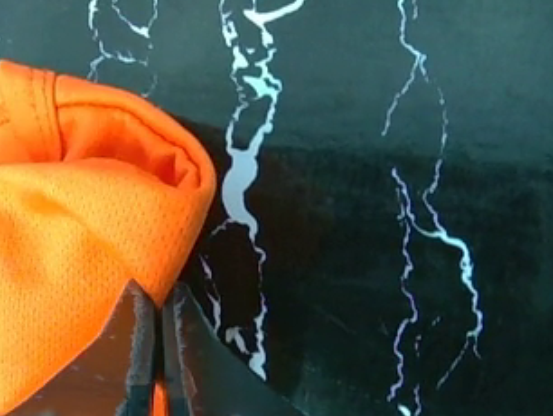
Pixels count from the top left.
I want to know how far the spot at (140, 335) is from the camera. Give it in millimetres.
110
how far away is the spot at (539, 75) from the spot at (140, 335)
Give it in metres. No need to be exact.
0.11
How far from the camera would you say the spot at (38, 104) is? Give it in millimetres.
188
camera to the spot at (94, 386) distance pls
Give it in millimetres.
88
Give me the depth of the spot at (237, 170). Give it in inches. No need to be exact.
7
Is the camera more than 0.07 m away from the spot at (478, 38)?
Yes.
